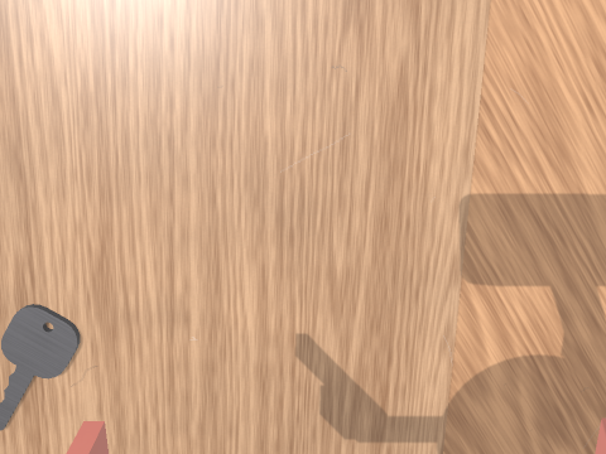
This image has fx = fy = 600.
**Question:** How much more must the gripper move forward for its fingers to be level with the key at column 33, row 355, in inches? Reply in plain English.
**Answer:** Around 4.3 inches forward.

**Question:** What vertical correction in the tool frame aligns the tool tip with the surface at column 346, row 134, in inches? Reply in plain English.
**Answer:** About 1.5 inches up.

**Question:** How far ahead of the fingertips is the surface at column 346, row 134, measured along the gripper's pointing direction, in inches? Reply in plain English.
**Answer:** The surface at column 346, row 134: 4.5 inches.

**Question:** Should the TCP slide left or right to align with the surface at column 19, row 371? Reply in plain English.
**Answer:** The surface at column 19, row 371? left.

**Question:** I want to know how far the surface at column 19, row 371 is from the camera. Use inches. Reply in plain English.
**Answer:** The depth is 9.2 inches.

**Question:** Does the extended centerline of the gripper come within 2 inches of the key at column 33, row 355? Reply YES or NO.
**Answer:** NO

